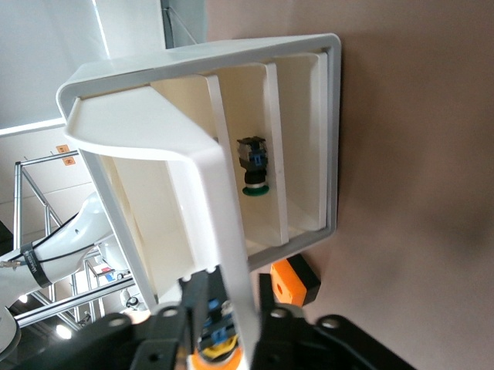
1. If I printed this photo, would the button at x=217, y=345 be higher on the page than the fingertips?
no
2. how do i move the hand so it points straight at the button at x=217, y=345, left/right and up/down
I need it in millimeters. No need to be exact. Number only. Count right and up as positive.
(-9, -32)
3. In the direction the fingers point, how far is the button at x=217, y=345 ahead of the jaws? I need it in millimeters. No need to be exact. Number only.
9
